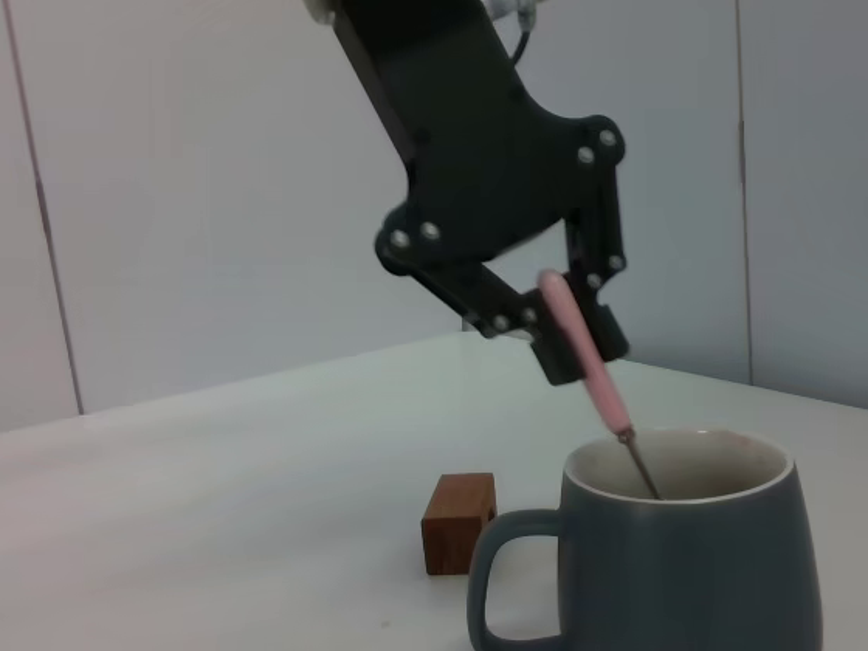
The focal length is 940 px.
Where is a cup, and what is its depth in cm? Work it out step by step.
Position in the image: (688, 603)
Edges: (471, 567), (814, 567)
Size in pixels = 814 - 471 = 343 px
Actual size ≈ 11.8 cm
Depth = focal length × actual size / size in pixels = 940 × 11.8 / 343 = 32.3 cm
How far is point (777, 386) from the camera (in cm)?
74.3
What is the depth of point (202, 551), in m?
0.52
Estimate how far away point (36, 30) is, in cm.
76.6
